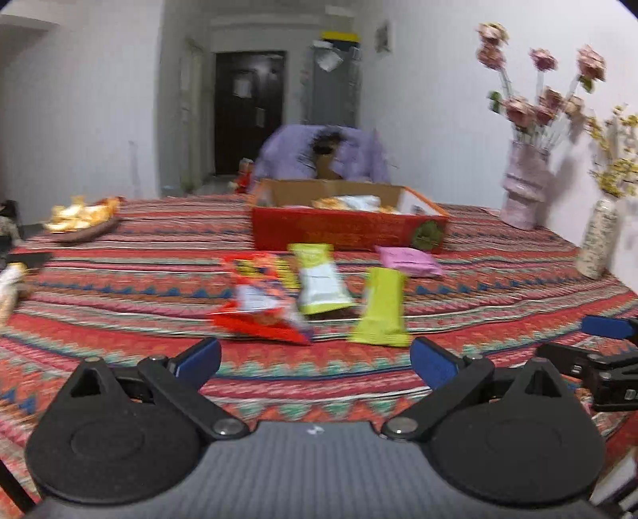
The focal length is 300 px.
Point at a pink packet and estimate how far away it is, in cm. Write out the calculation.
Position in the image: (409, 262)
Endpoints: (378, 254), (442, 270)
Apparent size = sqrt((442 - 378)**2 + (270 - 254)**2) = 66 px
Physical size ~ 9.9 cm
Depth = focal length * physical size / apparent size = 300 * 9.9 / 66 = 45.0 cm
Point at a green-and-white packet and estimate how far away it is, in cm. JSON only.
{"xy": [321, 280], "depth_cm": 35.7}
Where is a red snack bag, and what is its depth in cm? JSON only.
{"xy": [259, 304], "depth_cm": 28.6}
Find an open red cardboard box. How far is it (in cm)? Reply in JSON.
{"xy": [347, 234], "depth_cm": 46.0}
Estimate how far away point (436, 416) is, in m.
0.062
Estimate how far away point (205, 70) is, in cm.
363.2
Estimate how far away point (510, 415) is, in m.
0.054
